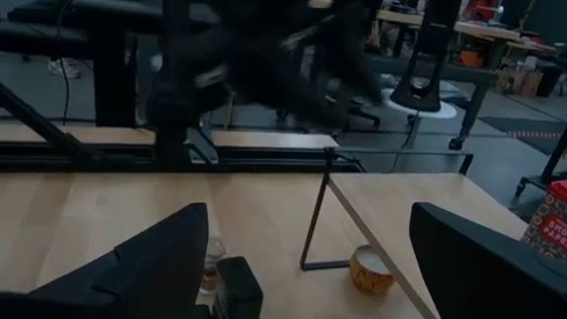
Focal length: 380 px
The spot at pixel (49, 191) and the small pale-orange pot at (370, 270) sit about four hundred seventy-eight millimetres from each other.
Along the camera's viewing axis, the small pale-orange pot at (370, 270) is four hundred seventy-nine millimetres out.
The distance from the camera to the spot at pixel (180, 236) is eighty-three millimetres.
The spot at pixel (266, 154) appears at a camera distance of seven hundred sixty millimetres.
Of the spot at pixel (387, 22) and the spot at pixel (266, 301), the one with the larger depth is the spot at pixel (387, 22).
A straight line from the spot at pixel (387, 22) to the spot at pixel (180, 236) would be two thousand eight hundred nineteen millimetres long.
The depth of the spot at pixel (34, 151) is six hundred twenty millimetres.
Between the spot at pixel (379, 140) and the spot at pixel (34, 151), the distance is two thousand six hundred eighty-three millimetres.
